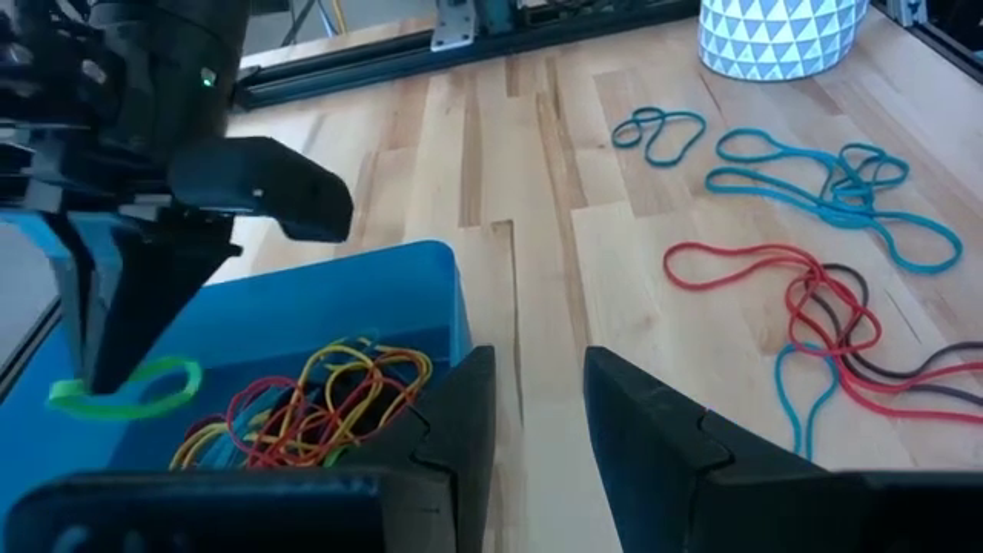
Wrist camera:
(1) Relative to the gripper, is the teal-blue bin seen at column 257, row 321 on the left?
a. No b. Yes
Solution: b
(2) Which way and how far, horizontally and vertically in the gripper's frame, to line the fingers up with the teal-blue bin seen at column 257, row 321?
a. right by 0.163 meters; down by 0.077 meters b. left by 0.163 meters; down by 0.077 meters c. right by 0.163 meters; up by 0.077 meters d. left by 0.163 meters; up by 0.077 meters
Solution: b
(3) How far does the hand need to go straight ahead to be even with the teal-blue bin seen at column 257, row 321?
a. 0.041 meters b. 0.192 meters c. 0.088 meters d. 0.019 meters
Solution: b
